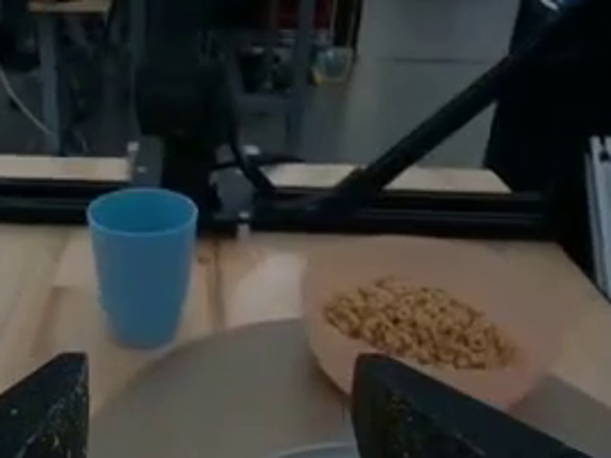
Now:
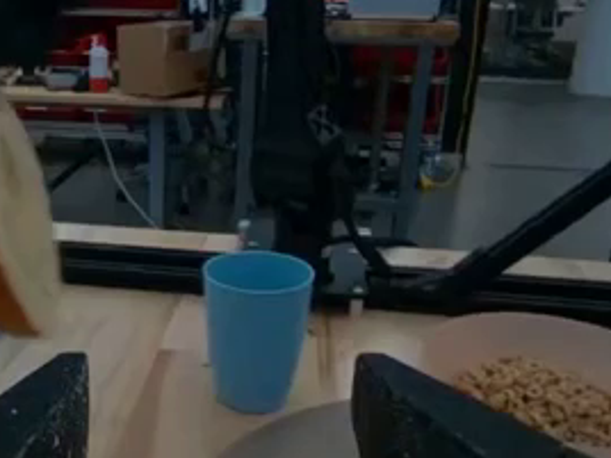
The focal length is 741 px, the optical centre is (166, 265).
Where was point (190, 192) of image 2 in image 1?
[85, 98]
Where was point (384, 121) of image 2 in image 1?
[277, 18]
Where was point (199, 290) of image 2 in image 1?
[87, 228]
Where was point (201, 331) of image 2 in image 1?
[92, 272]
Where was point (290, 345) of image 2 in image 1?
[179, 282]
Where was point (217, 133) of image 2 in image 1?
[110, 34]
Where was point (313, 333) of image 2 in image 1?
[202, 261]
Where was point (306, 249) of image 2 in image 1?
[193, 178]
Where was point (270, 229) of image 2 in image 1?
[157, 155]
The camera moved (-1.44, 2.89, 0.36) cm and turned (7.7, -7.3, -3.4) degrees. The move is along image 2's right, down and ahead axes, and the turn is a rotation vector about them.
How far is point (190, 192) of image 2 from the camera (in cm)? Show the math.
Match in image 1: (85, 98)
Lens distortion: small
With the camera's turn undone = (85, 98) rotated by (-7.7, 7.3, 3.4) degrees = (187, 199)
Parallax in y = 199 - 192 = 7 px, too small to triangulate
Estimated depth: about 334.8 cm
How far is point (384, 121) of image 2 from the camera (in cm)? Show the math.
Match in image 1: (277, 18)
Lens distortion: small
With the camera's turn undone = (277, 18) rotated by (-7.7, 7.3, 3.4) degrees = (382, 129)
Parallax in y = 129 - 121 = 8 px, too small to triangulate
Estimated depth: about 334.8 cm
